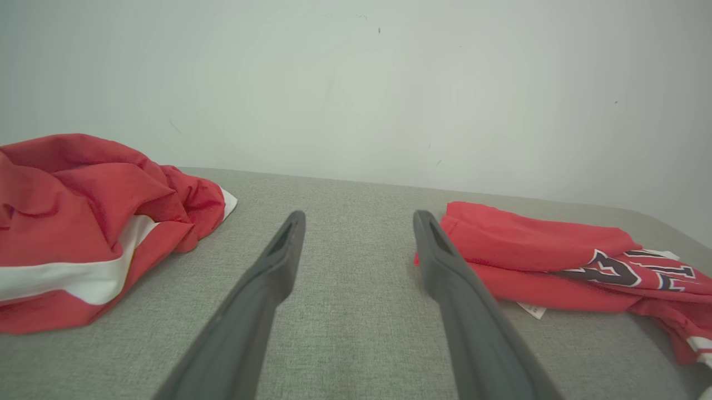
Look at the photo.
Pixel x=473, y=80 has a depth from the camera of 56.1 cm.
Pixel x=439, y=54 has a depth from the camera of 53.4 cm.
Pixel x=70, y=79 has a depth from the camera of 50.3 cm.
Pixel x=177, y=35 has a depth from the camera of 48.7 cm.
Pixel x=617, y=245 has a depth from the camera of 26.3 cm.
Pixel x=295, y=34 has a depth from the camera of 50.2 cm.
